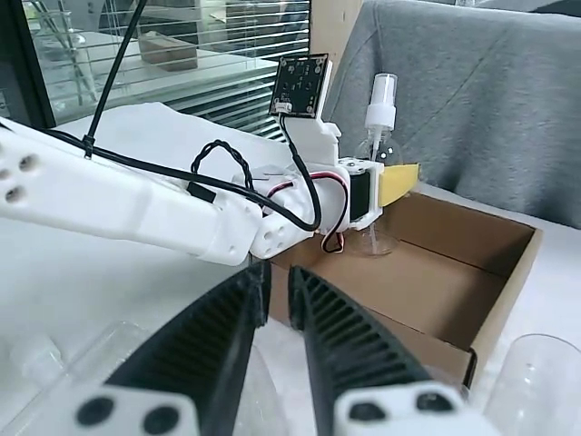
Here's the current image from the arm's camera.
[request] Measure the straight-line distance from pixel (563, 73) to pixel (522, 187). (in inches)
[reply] Roughly 4.7 inches in a straight line.
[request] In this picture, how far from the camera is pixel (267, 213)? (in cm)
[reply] I'd estimate 23.5 centimeters.
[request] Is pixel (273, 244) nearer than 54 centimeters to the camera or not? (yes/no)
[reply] Yes.
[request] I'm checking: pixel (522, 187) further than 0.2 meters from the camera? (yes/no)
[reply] Yes.
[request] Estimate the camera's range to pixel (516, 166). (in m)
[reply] Around 0.430 meters.
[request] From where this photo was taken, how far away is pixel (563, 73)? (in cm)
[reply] About 36.9 centimeters from the camera.
